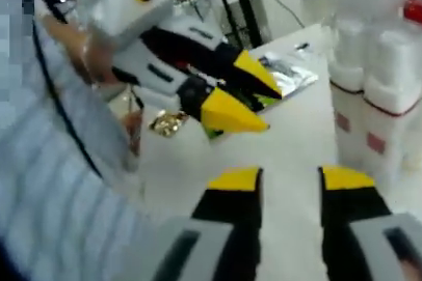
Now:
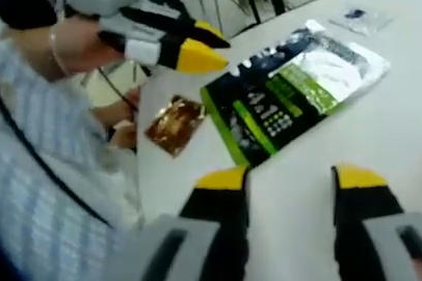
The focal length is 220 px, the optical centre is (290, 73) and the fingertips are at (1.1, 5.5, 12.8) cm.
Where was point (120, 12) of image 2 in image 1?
[139, 40]
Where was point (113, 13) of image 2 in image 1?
[127, 45]
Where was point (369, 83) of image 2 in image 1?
[298, 88]
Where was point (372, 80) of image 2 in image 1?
[301, 86]
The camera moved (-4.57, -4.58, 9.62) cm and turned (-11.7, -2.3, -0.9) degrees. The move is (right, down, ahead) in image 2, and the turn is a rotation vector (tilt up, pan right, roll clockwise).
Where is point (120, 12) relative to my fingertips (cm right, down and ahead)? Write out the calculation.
Match in image 1: (139, 40)
Lens distortion: significant, but it mostly cancels in the depth
With the camera's turn undone = (139, 40) rotated by (11.7, 2.3, 0.9) degrees = (145, -9)
Shift in x = 145 − 120 = 25 px
Pixels from centre = 145 − 290 = -145 px
Depth = (focal length × move right − pixels from centre × move ahead) / shift = (220 × (-4.57) − (-145) × 9.62) / 25 = (-1005.4 − (-1394.9)) / 25 = 389.5 / 25 = 15.6 cm
Right of the camera ≈ -16.2 cm
Down from the camera ≈ -5.7 cm
From the fingertips = (right, down, depth) − fingertips = (-16.2, -5.7, 15.6) − (1.1, 5.5, 12.8) = (-17.3, -11.2, 2.8) cm
Would the fingertips close on that exact spot? no
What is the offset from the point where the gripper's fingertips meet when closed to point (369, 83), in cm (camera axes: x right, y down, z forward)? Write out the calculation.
Match in image 1: (298, 88)
Lens distortion: small
With the camera's turn undone = (298, 88) rotated by (11.7, 2.3, 0.9) degrees = (307, 43)
Shift in x = 307 − 369 = -62 px
Pixels from centre = 307 − 290 = 17 px
Depth = (focal length × move right − pixels from centre × move ahead) / shift = (220 × (-4.57) − 17 × 9.62) / (-62) = (-1005.4 − 163.54) / (-62) = -1168.94 / (-62) = 18.9 cm
Right of the camera ≈ 7.1 cm
Down from the camera ≈ 0.9 cm
From the fingertips = (right, down, depth) − fingertips = (7.1, 0.9, 18.9) − (1.1, 5.5, 12.8) = (6.0, -4.6, 6.1) cm
Would the fingertips close on that exact spot? no
